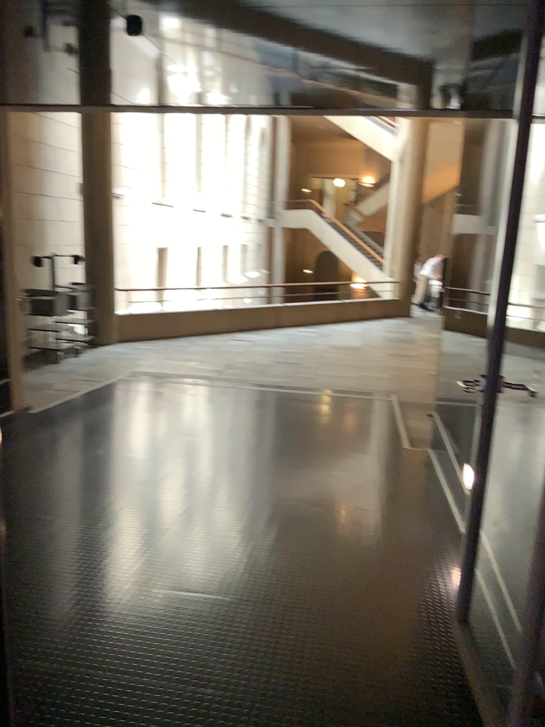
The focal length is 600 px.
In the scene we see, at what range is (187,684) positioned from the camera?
2182 mm

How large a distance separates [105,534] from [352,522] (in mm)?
1423

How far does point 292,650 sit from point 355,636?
28cm

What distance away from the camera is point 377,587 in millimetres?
2898

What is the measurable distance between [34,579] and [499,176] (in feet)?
10.6

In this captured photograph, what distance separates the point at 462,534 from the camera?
93.3 inches

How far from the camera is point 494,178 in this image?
11.6 feet

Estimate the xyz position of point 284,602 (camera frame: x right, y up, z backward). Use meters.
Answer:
(0.05, -1.09, -2.74)

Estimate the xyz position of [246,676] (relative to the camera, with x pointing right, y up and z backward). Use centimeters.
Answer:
(-10, -116, -224)

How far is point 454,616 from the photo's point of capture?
2.54 m

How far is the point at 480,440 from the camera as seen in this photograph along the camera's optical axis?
2.26 metres

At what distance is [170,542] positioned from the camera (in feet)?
10.7

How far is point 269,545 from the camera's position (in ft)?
10.8

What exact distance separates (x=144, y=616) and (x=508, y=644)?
1.49 meters

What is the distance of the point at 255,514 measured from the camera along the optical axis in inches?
144

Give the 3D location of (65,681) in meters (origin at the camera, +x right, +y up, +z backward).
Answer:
(-0.74, -1.14, -2.15)
